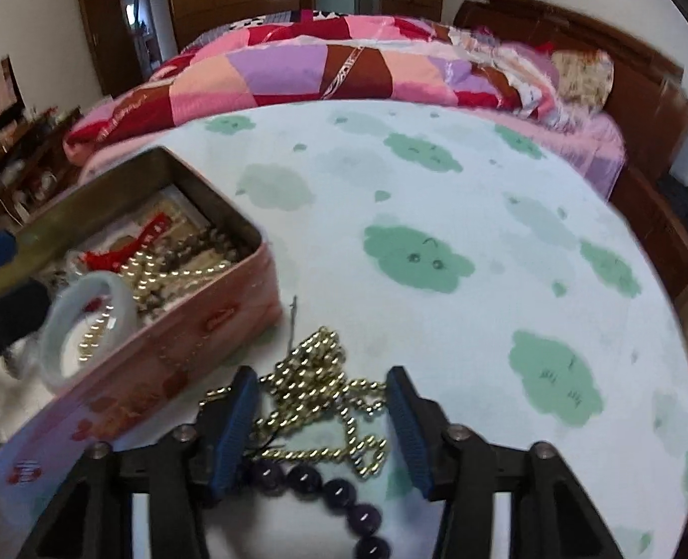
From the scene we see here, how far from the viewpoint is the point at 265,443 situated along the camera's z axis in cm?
10.9

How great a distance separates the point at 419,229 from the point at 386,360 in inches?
3.53

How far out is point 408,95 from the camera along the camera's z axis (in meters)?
0.70

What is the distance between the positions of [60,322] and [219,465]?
0.14m

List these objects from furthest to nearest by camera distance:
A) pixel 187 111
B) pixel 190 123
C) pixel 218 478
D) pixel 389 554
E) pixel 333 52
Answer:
pixel 333 52
pixel 187 111
pixel 190 123
pixel 389 554
pixel 218 478

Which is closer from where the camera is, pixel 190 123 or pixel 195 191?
pixel 195 191

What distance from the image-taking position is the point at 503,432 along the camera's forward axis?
11.3 centimetres

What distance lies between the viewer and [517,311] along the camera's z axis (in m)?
0.15

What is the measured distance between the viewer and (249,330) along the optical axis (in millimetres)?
132

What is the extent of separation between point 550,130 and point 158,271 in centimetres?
113.1

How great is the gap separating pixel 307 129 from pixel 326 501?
0.28 meters

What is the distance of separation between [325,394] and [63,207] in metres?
0.21

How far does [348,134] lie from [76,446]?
0.29 meters

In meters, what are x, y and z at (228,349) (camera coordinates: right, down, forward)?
(-0.051, 0.031, 0.127)

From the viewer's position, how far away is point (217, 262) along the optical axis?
0.16 metres

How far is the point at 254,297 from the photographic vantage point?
0.396 ft

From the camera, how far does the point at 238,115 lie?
281mm

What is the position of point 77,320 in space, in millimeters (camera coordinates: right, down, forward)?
(-156, 22, 129)

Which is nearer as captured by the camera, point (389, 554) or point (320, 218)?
point (389, 554)

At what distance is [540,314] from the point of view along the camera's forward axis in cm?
15.0

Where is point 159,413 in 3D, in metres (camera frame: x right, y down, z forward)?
(-0.082, 0.060, 0.111)

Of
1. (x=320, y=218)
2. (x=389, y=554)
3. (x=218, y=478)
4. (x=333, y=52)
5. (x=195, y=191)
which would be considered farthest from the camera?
(x=333, y=52)

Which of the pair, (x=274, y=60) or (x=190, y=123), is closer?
(x=190, y=123)
